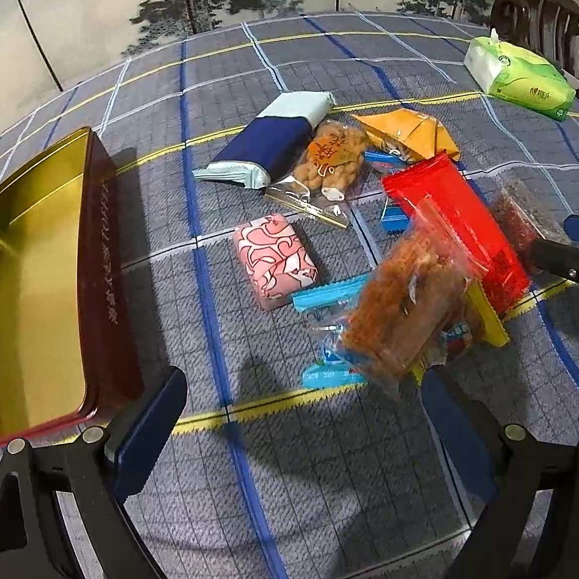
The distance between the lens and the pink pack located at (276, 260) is 158 millimetres.
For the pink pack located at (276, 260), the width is 33 millimetres.
